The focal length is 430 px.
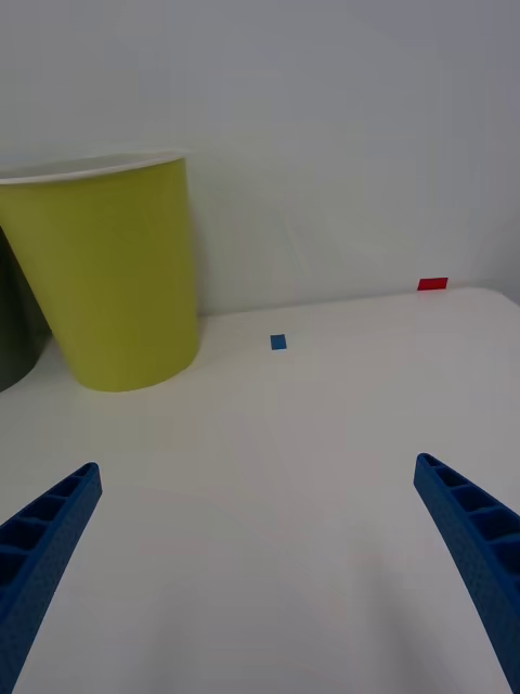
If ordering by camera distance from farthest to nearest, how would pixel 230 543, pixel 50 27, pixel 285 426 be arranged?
pixel 50 27, pixel 285 426, pixel 230 543

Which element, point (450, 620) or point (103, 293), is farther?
point (103, 293)

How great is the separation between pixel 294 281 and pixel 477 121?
0.30m

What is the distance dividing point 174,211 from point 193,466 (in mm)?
244

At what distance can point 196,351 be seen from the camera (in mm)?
532

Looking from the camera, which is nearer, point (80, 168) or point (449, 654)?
point (449, 654)

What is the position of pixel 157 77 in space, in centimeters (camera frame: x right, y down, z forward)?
(-11.1, -31.0, 47.9)

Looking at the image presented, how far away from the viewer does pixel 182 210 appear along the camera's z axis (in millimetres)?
437

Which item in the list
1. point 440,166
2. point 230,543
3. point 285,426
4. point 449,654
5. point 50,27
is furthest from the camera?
point 440,166

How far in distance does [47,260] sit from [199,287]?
0.26 meters

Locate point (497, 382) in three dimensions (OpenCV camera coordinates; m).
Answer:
(0.246, 0.033, 0.429)

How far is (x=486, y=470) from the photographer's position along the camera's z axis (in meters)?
0.33

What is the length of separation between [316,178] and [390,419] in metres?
0.33

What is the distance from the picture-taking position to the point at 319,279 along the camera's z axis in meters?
0.62

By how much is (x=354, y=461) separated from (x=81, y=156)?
1.547 ft

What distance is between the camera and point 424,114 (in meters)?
0.52

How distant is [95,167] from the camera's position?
50.7 cm

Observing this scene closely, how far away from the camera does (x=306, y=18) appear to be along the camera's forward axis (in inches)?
18.10

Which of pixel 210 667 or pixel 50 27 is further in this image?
pixel 50 27

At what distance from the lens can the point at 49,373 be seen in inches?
20.61

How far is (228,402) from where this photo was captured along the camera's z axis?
0.44 m

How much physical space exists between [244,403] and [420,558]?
216mm

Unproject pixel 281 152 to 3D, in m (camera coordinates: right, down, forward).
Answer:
(0.032, -0.247, 0.530)
